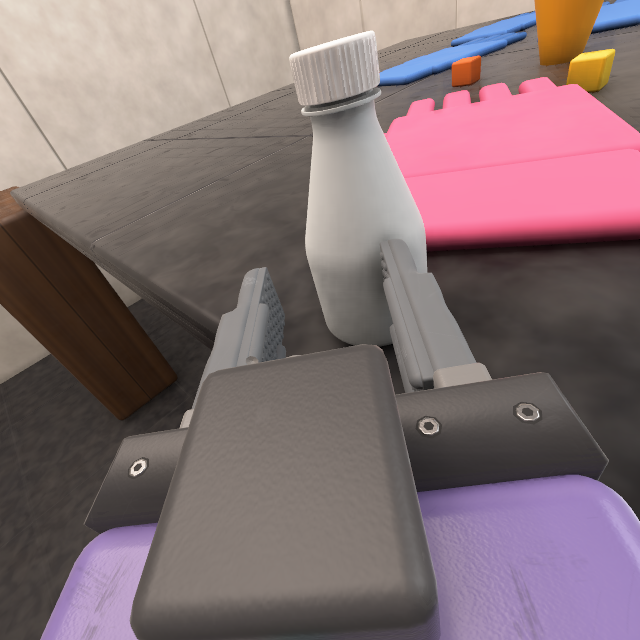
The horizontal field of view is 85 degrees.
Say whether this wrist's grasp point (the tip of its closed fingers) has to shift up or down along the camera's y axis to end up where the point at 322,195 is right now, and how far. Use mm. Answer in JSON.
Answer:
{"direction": "up", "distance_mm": 35}

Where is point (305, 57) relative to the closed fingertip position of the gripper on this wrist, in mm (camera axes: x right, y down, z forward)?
(-9, -72, -38)

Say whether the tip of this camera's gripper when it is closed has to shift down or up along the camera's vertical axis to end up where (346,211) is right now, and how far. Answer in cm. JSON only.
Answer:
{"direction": "up", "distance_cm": 2.7}

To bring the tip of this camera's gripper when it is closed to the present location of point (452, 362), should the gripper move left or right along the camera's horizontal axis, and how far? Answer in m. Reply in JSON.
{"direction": "right", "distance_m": 0.030}

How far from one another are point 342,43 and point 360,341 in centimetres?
12.4

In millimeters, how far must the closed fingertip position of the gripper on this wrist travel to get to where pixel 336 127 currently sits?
61

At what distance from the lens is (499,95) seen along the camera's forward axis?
0.46 m

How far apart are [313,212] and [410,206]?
43mm

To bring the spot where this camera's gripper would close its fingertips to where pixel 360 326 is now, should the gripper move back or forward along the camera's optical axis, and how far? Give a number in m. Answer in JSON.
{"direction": "forward", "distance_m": 0.019}

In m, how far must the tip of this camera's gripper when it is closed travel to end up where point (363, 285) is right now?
0.02

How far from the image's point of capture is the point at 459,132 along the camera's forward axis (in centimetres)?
36.4

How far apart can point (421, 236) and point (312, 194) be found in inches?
2.08

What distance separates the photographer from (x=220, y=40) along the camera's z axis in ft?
6.54

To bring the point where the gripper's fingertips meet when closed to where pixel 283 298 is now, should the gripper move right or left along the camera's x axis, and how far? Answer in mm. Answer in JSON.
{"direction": "left", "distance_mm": 29}

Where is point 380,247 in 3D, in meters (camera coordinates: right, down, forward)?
(0.025, -0.030, 0.144)

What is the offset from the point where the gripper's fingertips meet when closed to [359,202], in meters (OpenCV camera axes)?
(0.012, -0.030, -0.015)

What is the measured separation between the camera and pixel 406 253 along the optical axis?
0.13 metres

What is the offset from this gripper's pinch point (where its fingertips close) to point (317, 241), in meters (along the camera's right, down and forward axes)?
(-0.005, -0.018, 0.002)

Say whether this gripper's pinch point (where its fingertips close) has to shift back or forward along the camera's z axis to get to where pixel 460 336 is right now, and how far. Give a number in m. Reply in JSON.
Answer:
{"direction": "back", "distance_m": 0.063}

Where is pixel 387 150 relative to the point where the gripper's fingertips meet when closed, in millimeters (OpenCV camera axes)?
(24, -52, -14)
